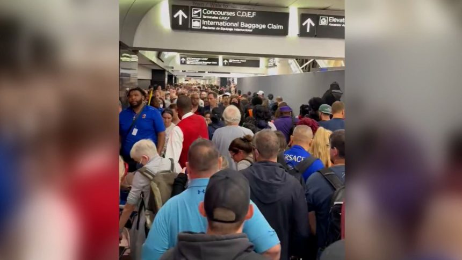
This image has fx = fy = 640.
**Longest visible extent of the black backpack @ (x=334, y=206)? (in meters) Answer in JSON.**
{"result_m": 0.5}

